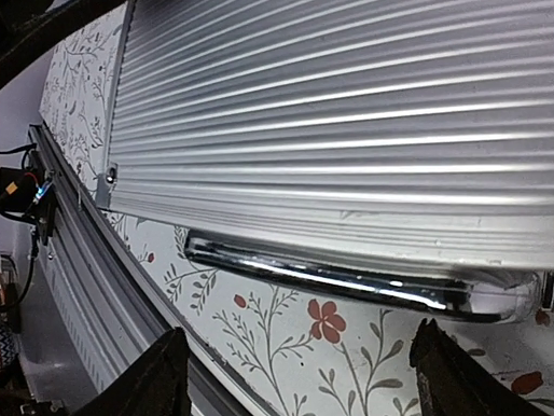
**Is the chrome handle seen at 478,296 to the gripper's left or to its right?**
right

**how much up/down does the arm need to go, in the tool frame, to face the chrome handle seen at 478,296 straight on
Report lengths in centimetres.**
4.1 up

